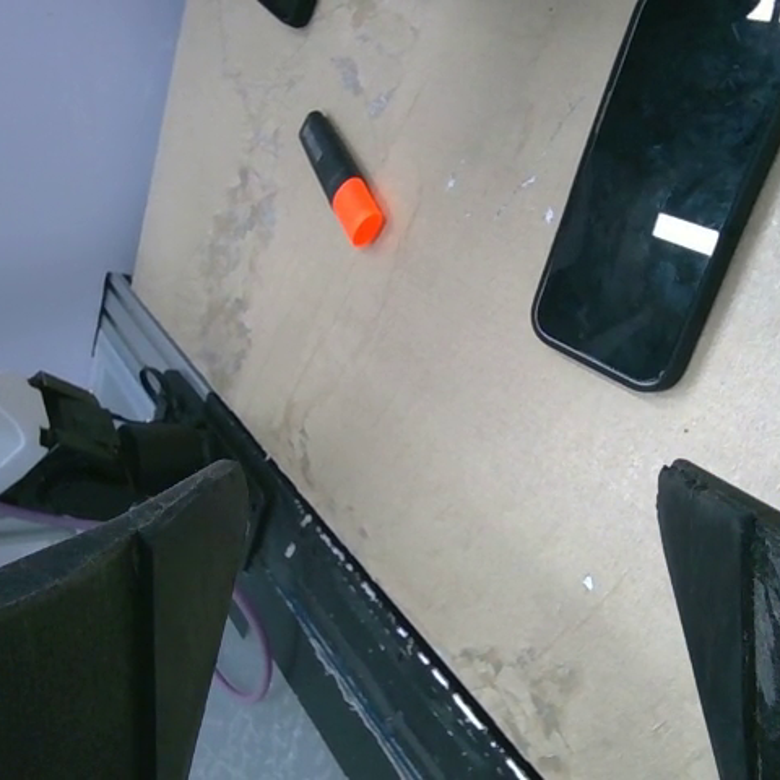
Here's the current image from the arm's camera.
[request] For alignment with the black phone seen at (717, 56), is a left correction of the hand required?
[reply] no
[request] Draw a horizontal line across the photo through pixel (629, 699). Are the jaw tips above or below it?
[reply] The jaw tips appear above pixel (629, 699) in the photo.
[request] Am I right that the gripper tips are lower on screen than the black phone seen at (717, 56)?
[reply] Yes.
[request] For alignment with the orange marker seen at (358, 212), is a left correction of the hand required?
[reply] yes
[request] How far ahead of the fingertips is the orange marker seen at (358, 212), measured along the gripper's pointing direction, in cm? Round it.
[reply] 25 centimetres in the pointing direction.
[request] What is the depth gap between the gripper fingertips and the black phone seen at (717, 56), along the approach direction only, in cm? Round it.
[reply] Close to 17 centimetres.
